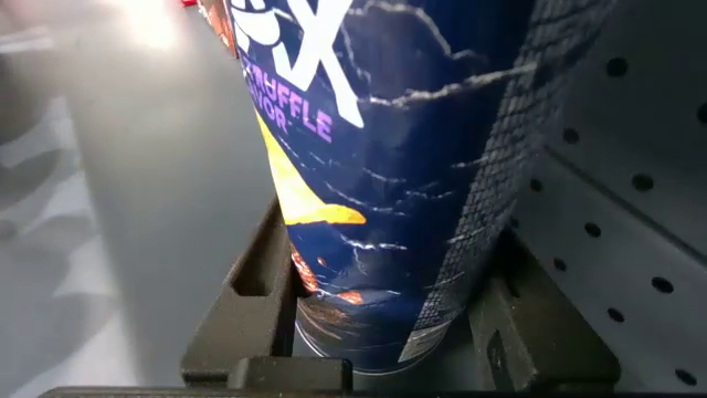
Input: When you look at this picture and think about how far things are from the camera, which would you say is nearer, the spot at pixel 93,354 or the spot at pixel 199,84?
Output: The spot at pixel 93,354 is closer.
Input: When you look at this picture and think about how far things are from the camera, which would you say is nearer, the spot at pixel 200,299 or the spot at pixel 95,199?
Output: The spot at pixel 200,299 is closer.
Input: When you look at this picture and think about how far things are from the camera, which would you say is nearer, the spot at pixel 161,369 or the spot at pixel 242,127?
Output: The spot at pixel 161,369 is closer.
Input: Range to the spot at pixel 21,296?
Output: The camera is 15.7 cm from the spot at pixel 21,296.
Input: How far is the spot at pixel 242,127 away from the spot at pixel 200,299?
Output: Just about 10.9 cm.
